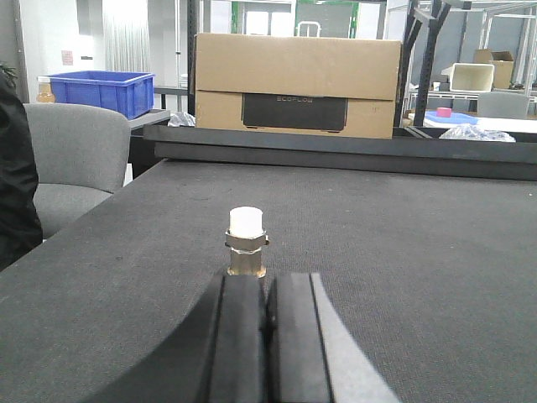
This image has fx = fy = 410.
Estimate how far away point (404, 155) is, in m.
0.944
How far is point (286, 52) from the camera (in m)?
0.886
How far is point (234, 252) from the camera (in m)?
0.409
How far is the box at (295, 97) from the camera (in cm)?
91.6
